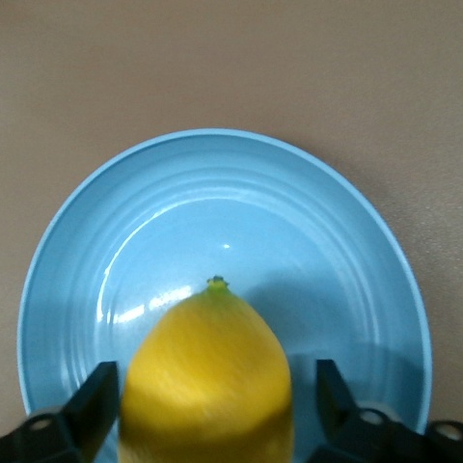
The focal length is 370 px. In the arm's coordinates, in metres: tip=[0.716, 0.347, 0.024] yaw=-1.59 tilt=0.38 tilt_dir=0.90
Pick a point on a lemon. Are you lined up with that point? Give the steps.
Lemon: pixel (205, 377)
Where the gripper would land: (217, 368)
Error right in the picture ≈ 0.014 m (measured in the arm's xy plane; from this camera angle, the point appears left of the landing spot)
Error up in the picture ≈ 0.009 m (measured in the arm's xy plane; from this camera angle, the point appears below the landing spot)
Picture right, in the arm's axes = (cos(yaw), sin(yaw)) = (cos(-1.59), sin(-1.59)) = (-0.019, -1.000)
Picture up, in the arm's axes = (-sin(yaw), cos(yaw)) = (1.000, -0.019)
Move = error right * picture right + error up * picture up = 0.014 * (-0.019, -1.000) + 0.009 * (1.000, -0.019) = (0.009, -0.014) m
Target = tip + move = (0.716, 0.347) + (0.009, -0.014) = (0.725, 0.333) m
Distance to move = sqrt(0.009^2 + (-0.014)^2) = 0.017 m
Lined up (within 0.02 m)? 0.017 < 0.02, so yes
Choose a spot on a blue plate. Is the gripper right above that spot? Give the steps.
Blue plate: pixel (221, 211)
Where the gripper would land: (217, 368)
Error right in the picture ≈ -0.003 m
Error up in the picture ≈ 0.073 m
Picture right, in the arm's axes = (cos(yaw), sin(yaw)) = (cos(-1.59), sin(-1.59)) = (-0.019, -1.000)
Picture up, in the arm's axes = (-sin(yaw), cos(yaw)) = (1.000, -0.019)
Move = error right * picture right + error up * picture up = -0.003 * (-0.019, -1.000) + 0.073 * (1.000, -0.019) = (0.073, 0.002) m
Target = tip + move = (0.716, 0.347) + (0.073, 0.002) = (0.789, 0.349) m
Distance to move = sqrt(0.073^2 + 0.002^2) = 0.073 m
Lined up (within 0.02 m)? 0.073 >= 0.02, so no
